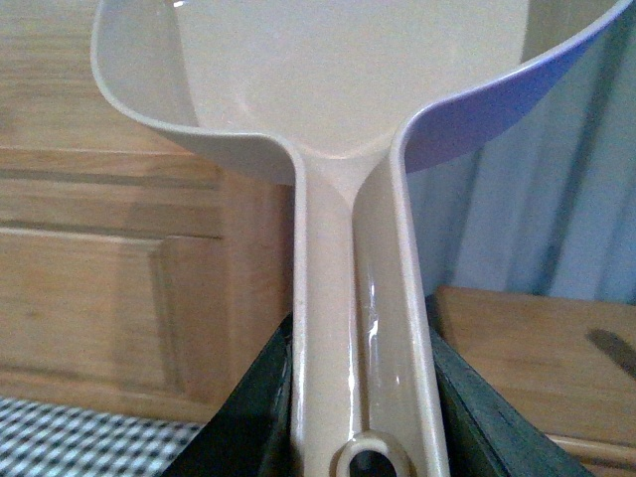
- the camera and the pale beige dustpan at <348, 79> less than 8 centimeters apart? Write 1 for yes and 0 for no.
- 0
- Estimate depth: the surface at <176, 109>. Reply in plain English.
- From the lens, the surface at <176, 109> is about 20.4 centimeters away.
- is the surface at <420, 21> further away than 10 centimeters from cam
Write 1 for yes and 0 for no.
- 1
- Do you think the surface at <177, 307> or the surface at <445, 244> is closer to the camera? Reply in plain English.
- Of the surface at <177, 307> and the surface at <445, 244>, the lower depth value goes to the surface at <177, 307>.
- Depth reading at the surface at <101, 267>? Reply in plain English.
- In this image, the depth of the surface at <101, 267> is roughly 42.3 centimeters.
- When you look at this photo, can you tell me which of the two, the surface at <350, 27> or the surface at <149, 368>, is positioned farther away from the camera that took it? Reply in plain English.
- Between the surface at <350, 27> and the surface at <149, 368>, the more distant from the lens is the surface at <149, 368>.
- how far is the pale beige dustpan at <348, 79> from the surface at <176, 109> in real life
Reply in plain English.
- The segment joining the surface at <176, 109> and the pale beige dustpan at <348, 79> has a length of 8.9 centimeters.
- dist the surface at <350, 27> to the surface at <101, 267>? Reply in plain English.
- Measured point to point, the surface at <350, 27> and the surface at <101, 267> are 36.1 centimeters apart.
